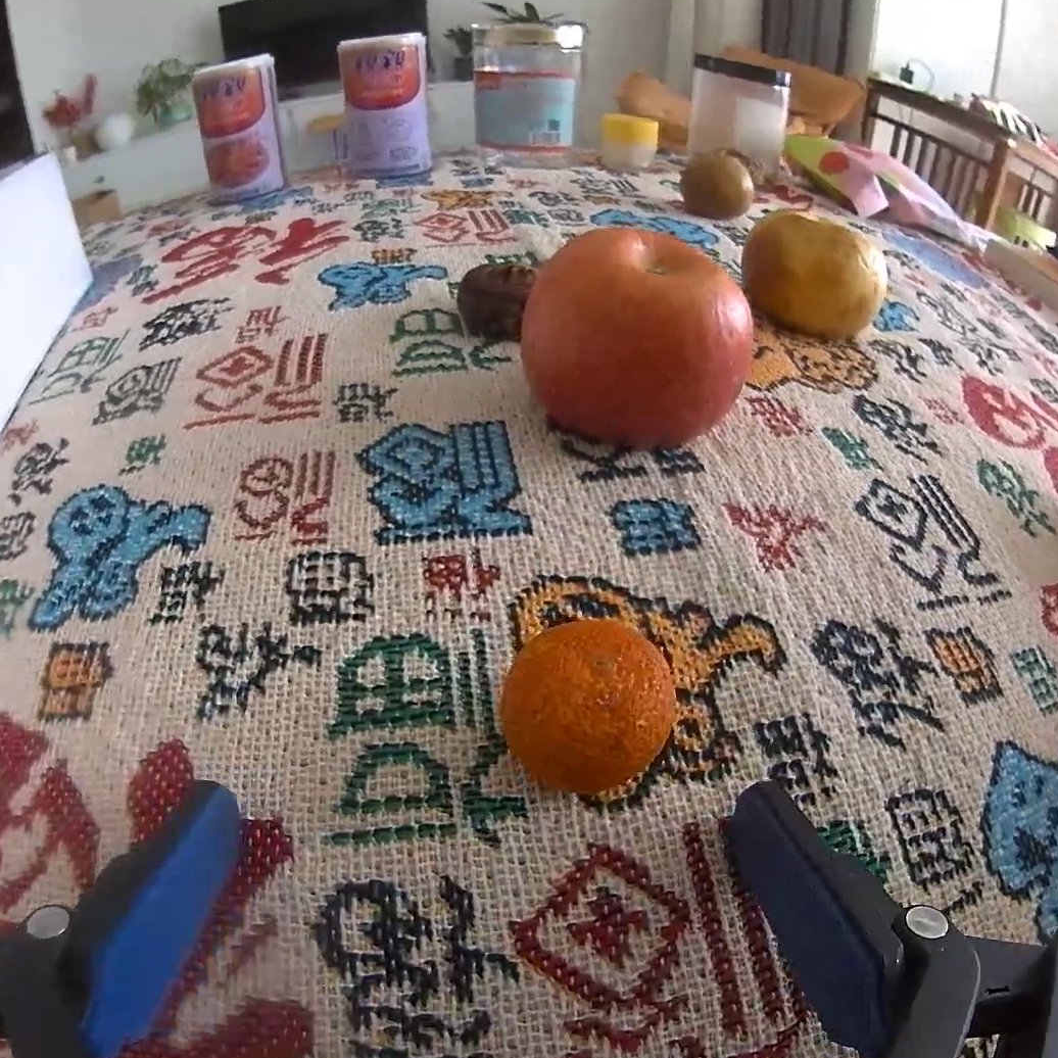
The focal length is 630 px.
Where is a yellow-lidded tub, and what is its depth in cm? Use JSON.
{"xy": [631, 141], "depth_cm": 38.2}
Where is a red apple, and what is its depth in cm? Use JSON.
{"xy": [636, 337], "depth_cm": 14.3}
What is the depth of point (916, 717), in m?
0.120
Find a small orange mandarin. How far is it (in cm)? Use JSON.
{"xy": [586, 705], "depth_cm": 10.3}
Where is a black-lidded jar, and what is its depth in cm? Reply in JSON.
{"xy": [738, 107], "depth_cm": 35.4}
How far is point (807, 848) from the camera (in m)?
0.081
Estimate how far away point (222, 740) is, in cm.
12.3
